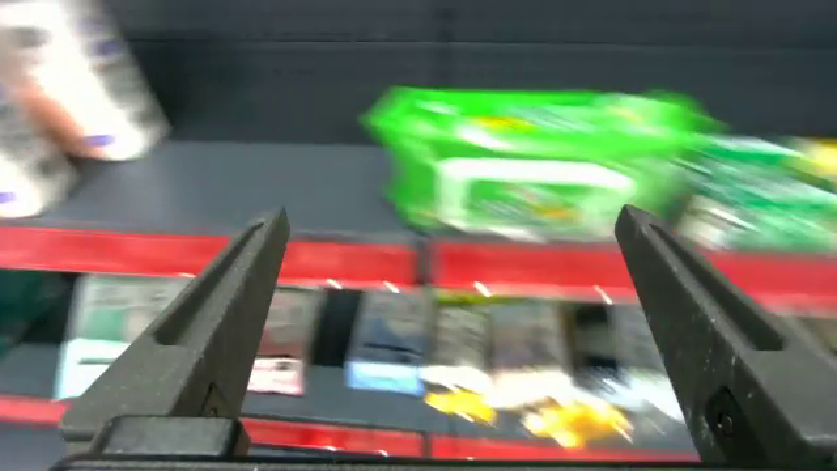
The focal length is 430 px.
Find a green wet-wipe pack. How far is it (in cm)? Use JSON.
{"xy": [525, 164], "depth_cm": 27.4}
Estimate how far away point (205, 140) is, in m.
0.478
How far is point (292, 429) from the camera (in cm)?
67.1
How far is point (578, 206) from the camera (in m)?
0.294
